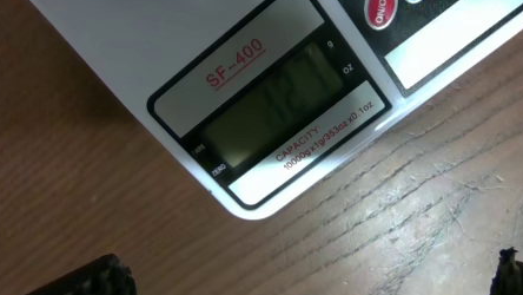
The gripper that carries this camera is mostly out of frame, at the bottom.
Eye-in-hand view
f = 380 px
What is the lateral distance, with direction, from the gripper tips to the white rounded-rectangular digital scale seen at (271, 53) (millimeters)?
left 14

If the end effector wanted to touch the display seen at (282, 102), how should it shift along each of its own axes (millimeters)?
left 11; up 27; forward 58

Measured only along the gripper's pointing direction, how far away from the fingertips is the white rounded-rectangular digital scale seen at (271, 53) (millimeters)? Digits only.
60

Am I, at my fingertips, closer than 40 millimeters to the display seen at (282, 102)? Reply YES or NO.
NO

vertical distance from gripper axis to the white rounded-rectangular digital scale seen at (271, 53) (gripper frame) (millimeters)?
up 44

